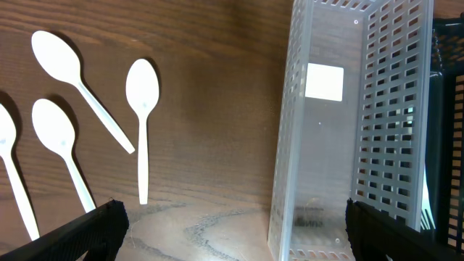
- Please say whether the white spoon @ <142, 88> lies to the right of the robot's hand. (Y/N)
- N.
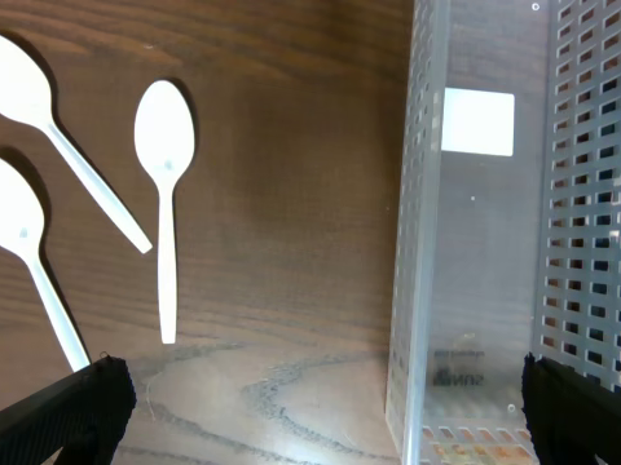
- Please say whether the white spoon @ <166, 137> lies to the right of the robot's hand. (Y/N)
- N.
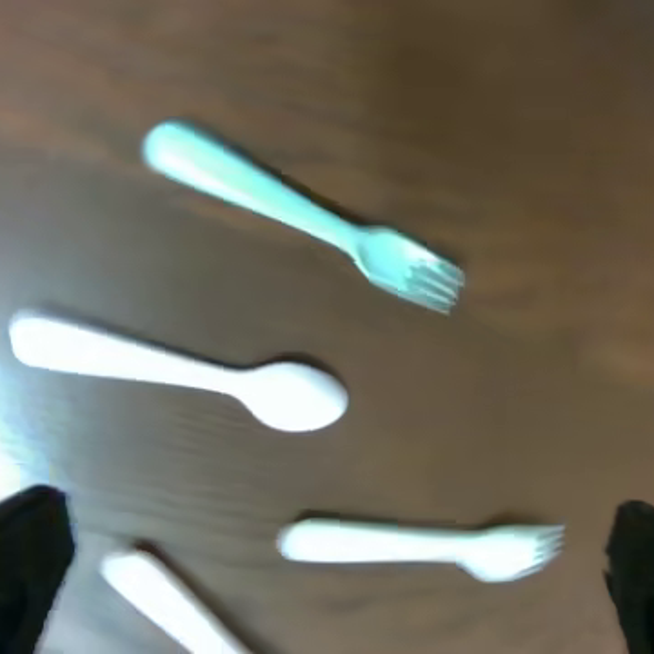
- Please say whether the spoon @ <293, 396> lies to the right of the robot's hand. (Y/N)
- N.
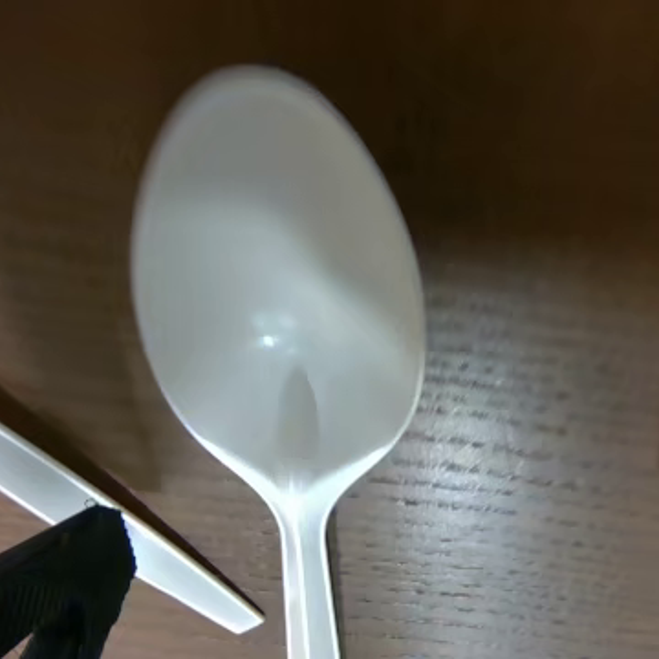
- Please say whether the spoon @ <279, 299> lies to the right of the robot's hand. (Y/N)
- N.
